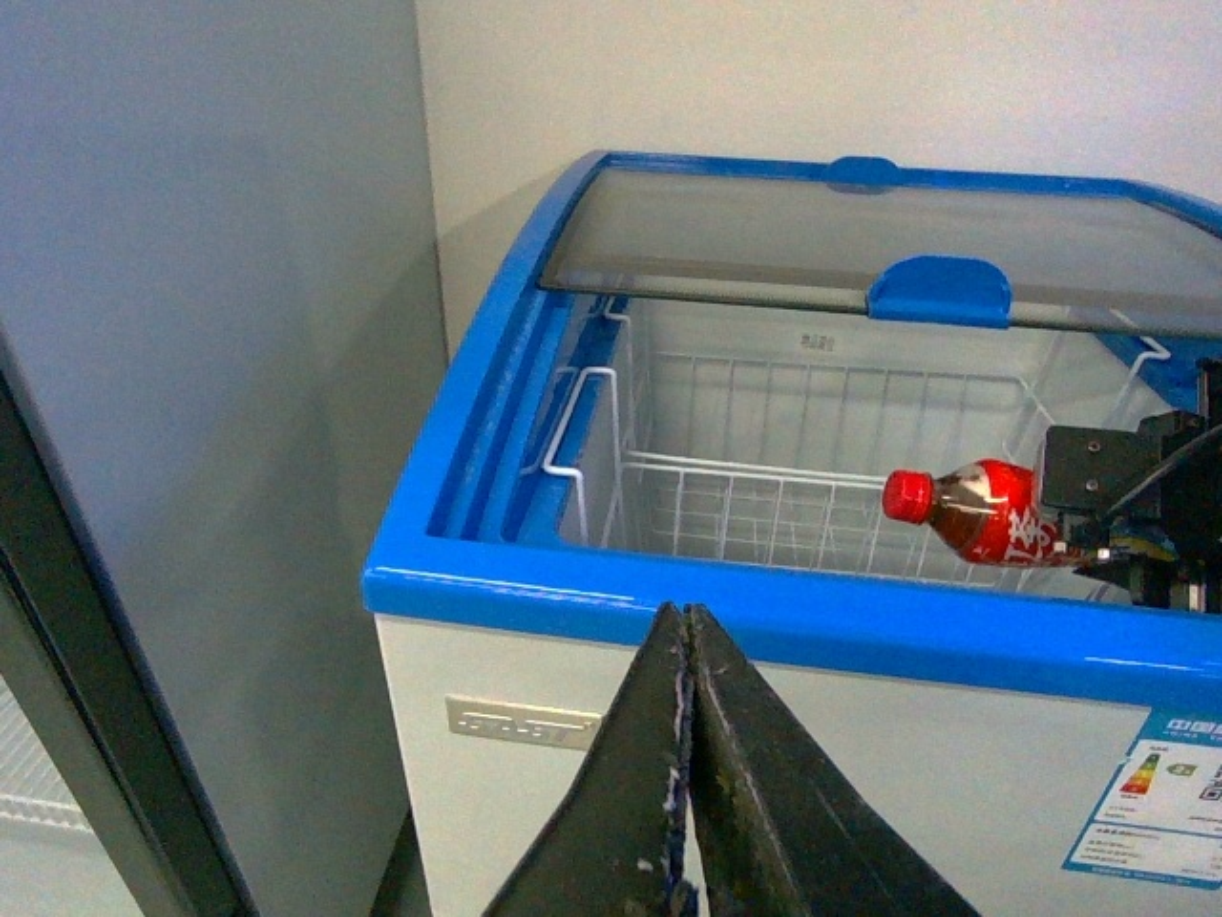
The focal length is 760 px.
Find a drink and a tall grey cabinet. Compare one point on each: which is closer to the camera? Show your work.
Drink: at (978, 512), depth ~ 38.4 cm
Tall grey cabinet: at (193, 383), depth ~ 45.4 cm
Comparison: 38.4 < 45.4
Answer: drink
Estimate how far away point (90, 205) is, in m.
0.367
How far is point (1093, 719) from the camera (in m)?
0.292
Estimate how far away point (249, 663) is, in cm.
53.4
